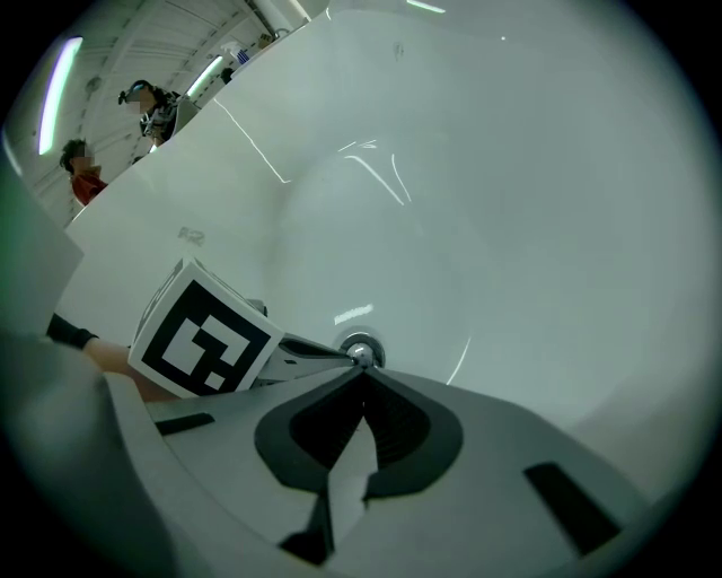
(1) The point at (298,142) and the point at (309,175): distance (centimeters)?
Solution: ~16.6 cm.
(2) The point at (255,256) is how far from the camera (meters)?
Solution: ~0.371 m.
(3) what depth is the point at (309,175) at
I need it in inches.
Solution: ~19.0 in.
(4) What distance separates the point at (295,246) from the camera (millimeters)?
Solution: ~366 mm.
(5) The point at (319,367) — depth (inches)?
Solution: ~5.7 in.
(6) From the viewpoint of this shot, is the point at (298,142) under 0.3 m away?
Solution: No.
